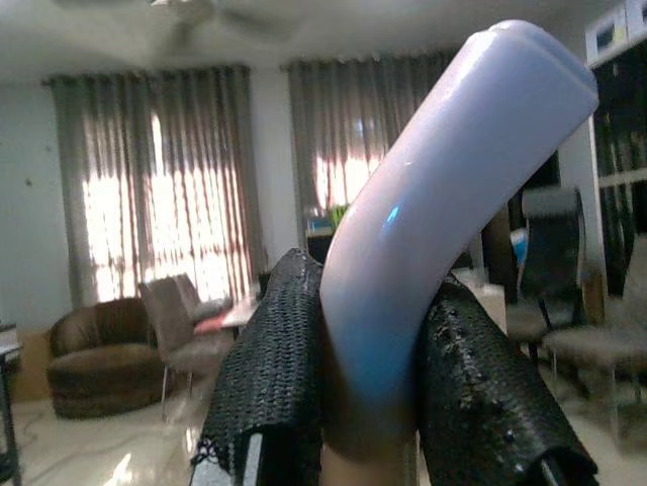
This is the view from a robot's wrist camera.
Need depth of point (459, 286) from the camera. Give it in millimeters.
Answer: Depth: 82 mm.
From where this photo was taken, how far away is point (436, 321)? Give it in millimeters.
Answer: It's about 69 mm away.
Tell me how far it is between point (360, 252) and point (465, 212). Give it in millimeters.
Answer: It comes to 20 mm.
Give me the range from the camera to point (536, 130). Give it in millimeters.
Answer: Around 70 mm.
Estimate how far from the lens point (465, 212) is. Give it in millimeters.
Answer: Point (465, 212) sits about 71 mm away.
